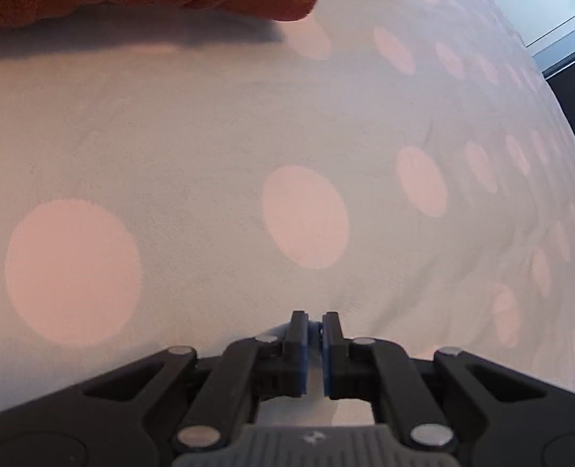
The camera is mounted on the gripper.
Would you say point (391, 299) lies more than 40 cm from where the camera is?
No.
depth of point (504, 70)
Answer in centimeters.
Maybe 67.6 cm.
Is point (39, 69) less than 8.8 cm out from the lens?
No.
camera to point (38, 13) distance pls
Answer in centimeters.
Its depth is about 15.7 cm.
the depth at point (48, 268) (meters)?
Somewhere near 0.165 m.
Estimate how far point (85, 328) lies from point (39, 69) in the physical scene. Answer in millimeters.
I'd say 151 mm.
